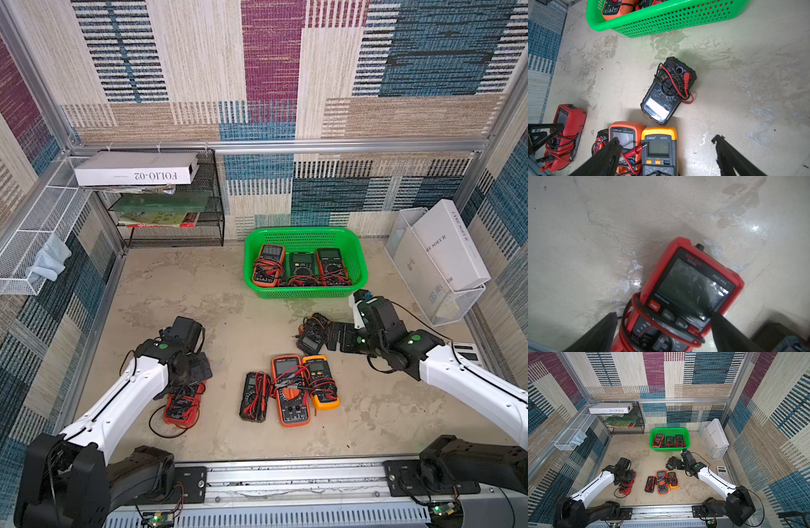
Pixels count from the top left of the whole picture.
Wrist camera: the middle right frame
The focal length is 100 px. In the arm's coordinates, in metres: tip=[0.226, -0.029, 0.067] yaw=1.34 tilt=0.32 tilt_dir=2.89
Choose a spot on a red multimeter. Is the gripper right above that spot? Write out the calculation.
Red multimeter: pixel (688, 285)
Going straight down, the gripper lands at: (665, 317)
Gap right in the image ~ 0.021 m
Gap up in the image ~ 0.030 m
Image right, in the arm's axes = (cos(yaw), sin(yaw)) = (cos(1.34), sin(1.34)) = (0.229, 0.973)
Image up, in the arm's axes = (-sin(yaw), cos(yaw)) = (-0.973, 0.229)
Move = gap right * image right + gap up * image up = 0.021 * (0.229, 0.973) + 0.030 * (-0.973, 0.229) = (-0.024, 0.027) m
New position = tip + move = (0.226, -0.029) + (-0.024, 0.027) = (0.202, -0.002) m
Length of the move = sqrt((-0.024)**2 + 0.027**2) = 0.036 m
Lined up (within 0.02 m)? 0.036 >= 0.02, so no
